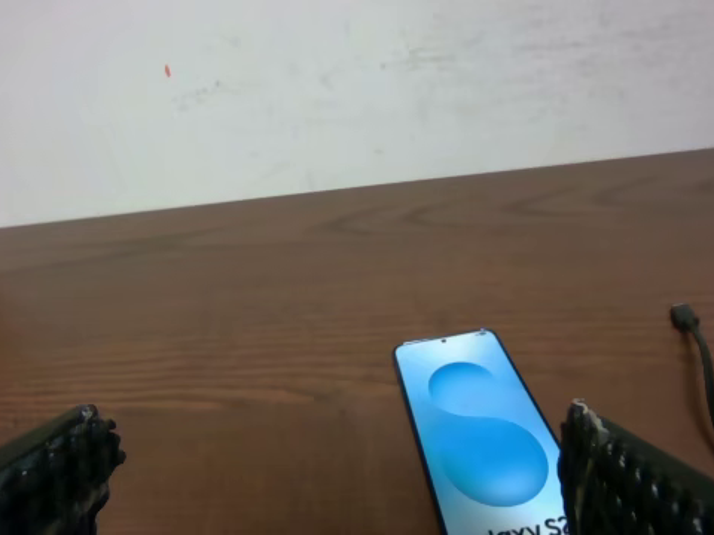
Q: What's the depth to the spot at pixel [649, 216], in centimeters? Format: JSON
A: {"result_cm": 48}
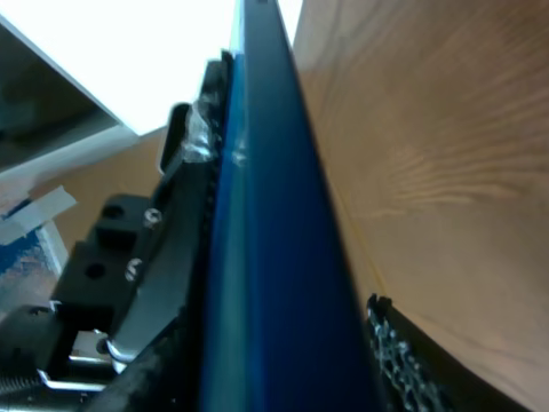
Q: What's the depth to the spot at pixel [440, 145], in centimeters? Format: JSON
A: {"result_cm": 38}
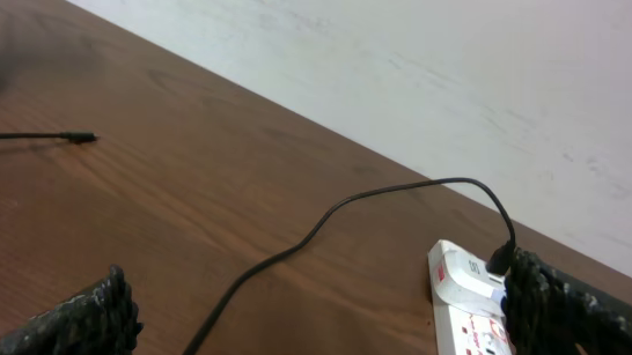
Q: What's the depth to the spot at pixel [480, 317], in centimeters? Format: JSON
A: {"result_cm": 35}
